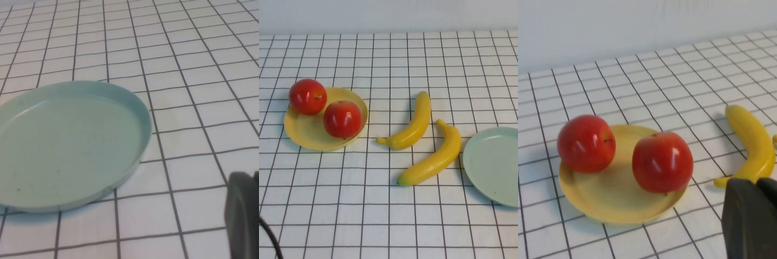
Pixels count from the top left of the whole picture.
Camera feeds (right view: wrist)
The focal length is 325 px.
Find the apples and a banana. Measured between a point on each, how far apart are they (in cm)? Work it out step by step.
Apples: pixel (586, 142), depth ≈ 42.4 cm
Banana: pixel (750, 146), depth ≈ 46.6 cm
Offset across the image ≈ 22.9 cm
Depth offset = 46.6 − 42.4 = 4.2 cm
Total distance = √(offset across the image² + depth offset²) = √(22.9² + 4.2²) = 23.3 cm
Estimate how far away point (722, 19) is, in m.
0.79
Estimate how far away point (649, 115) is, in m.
0.57
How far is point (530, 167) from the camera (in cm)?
49.0
